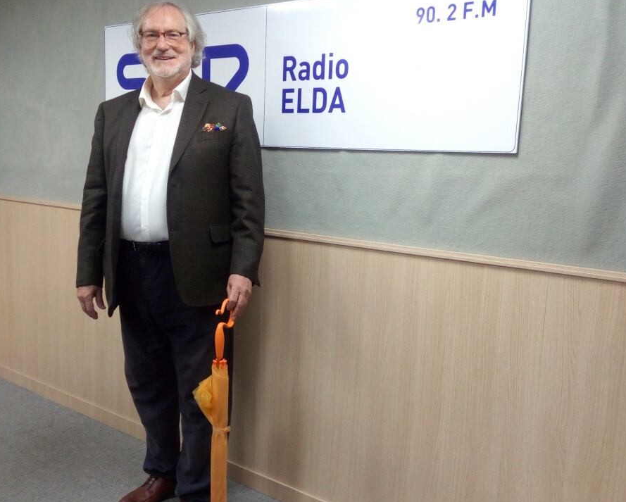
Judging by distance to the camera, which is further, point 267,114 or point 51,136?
point 51,136

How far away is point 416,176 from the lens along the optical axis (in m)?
1.94

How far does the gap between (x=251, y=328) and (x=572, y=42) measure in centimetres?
143

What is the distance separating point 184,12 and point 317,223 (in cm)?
81

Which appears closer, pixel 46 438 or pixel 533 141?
pixel 533 141

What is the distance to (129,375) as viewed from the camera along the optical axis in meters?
2.32

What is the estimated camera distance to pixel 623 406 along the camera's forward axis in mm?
1629

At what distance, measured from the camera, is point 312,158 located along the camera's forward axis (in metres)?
2.18

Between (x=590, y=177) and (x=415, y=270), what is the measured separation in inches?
22.6

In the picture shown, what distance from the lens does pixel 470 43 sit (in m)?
1.81

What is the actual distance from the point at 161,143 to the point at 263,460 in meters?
1.22

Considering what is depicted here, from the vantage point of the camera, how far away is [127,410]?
9.56ft

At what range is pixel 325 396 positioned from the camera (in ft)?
7.26

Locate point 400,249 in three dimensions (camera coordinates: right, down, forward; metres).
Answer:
(0.27, 0.00, 1.98)

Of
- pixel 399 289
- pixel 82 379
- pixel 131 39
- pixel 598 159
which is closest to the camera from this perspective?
pixel 598 159

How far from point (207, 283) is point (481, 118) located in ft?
3.18

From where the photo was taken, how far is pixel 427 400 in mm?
1973

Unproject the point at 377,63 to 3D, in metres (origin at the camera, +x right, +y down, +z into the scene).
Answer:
(0.20, -0.58, 1.98)

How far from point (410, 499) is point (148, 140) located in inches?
56.4

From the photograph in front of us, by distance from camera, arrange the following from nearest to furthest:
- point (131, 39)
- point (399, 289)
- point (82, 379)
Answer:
point (399, 289) → point (131, 39) → point (82, 379)

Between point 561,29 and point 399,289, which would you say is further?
point 399,289

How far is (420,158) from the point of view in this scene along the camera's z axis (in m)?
1.93

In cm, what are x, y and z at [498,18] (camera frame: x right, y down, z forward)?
(51, -63, 175)
